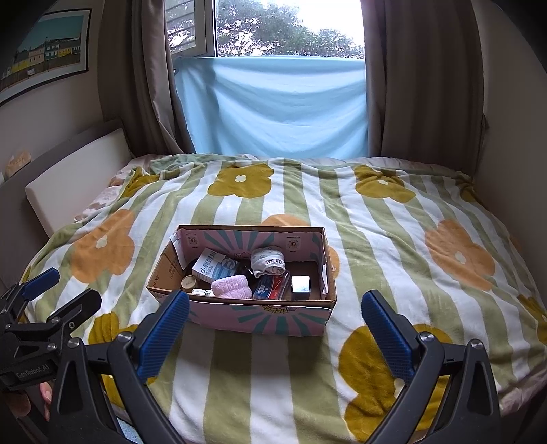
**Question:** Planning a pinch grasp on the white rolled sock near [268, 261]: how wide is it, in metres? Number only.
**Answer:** 0.069

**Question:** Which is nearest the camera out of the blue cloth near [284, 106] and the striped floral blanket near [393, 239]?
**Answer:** striped floral blanket

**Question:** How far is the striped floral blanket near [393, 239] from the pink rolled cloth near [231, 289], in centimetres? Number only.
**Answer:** 41.4

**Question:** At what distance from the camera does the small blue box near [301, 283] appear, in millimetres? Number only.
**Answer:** 379

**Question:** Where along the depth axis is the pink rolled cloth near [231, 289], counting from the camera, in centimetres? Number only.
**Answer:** 35.5

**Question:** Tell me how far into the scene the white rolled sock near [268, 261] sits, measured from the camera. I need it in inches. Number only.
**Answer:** 15.4

